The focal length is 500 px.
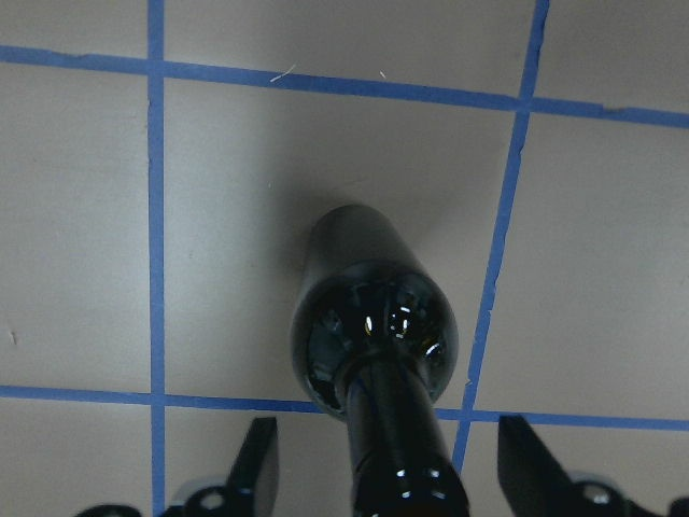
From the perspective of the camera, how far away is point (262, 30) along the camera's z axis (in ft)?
1.024

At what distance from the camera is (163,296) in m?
0.358

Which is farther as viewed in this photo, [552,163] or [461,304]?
[461,304]

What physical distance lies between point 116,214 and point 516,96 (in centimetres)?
28.1

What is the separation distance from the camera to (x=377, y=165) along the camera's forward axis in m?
0.339

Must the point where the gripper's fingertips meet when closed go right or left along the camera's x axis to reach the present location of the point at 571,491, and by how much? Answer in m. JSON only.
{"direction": "right", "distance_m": 0.037}

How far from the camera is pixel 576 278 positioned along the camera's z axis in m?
0.370

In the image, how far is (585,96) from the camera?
333mm

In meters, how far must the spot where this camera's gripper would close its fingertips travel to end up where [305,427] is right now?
0.251

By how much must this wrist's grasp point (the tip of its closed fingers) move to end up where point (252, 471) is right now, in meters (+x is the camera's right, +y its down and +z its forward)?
(-0.035, -0.006, -0.039)

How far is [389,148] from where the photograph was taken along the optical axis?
336mm

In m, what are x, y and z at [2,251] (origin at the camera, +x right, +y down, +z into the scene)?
(-0.240, -0.004, 0.343)

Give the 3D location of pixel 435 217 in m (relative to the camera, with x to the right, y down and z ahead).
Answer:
(0.061, -0.029, 0.352)

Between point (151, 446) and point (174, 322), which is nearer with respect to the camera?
point (174, 322)

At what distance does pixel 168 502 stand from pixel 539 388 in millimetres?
315

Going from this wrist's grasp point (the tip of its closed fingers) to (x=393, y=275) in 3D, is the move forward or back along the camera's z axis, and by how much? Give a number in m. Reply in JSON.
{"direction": "forward", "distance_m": 0.042}

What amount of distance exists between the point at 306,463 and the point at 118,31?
34.0cm

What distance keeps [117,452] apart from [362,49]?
354 millimetres

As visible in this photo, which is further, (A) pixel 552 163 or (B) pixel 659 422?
(B) pixel 659 422

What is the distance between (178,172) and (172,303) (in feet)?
0.310

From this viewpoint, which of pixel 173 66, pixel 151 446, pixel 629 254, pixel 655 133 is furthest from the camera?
pixel 151 446

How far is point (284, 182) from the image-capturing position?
13.36 inches

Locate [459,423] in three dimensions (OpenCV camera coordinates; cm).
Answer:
(8.8, 13.4, 40.1)

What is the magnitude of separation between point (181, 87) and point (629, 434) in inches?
17.18

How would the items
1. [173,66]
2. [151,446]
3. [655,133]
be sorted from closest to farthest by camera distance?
[173,66], [655,133], [151,446]

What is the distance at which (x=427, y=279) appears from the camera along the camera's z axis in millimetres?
209

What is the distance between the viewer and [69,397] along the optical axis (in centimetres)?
37.7
